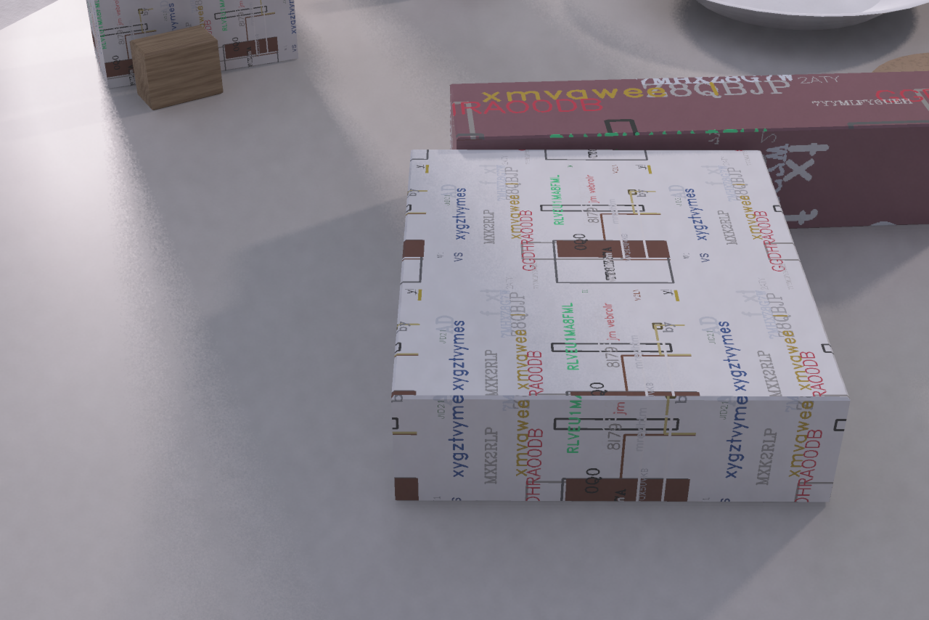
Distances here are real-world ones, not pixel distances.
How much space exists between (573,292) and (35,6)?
2.412 m

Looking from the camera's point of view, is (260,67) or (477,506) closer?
(477,506)

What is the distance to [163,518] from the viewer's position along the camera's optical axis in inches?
15.41

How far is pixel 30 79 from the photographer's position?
62.8 centimetres

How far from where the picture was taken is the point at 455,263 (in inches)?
16.88

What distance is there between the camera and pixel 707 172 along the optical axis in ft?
1.563

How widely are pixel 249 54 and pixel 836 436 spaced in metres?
0.360

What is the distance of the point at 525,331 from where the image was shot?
0.399 meters

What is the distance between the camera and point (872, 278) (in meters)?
0.493

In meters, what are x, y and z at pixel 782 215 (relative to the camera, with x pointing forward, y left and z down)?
(0.453, -0.106, -0.032)

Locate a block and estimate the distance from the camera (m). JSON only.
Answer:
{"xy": [176, 67], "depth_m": 0.596}

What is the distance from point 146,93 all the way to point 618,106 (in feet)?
0.714

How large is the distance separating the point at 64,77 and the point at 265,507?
1.028 feet

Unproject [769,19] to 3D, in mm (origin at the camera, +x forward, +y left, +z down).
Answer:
(661, -148, -141)

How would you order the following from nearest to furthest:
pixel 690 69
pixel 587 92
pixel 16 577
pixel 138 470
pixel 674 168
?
pixel 16 577
pixel 138 470
pixel 674 168
pixel 587 92
pixel 690 69

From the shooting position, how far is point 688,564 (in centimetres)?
37.7

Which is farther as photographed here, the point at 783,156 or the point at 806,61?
the point at 806,61

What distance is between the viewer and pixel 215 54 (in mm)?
603
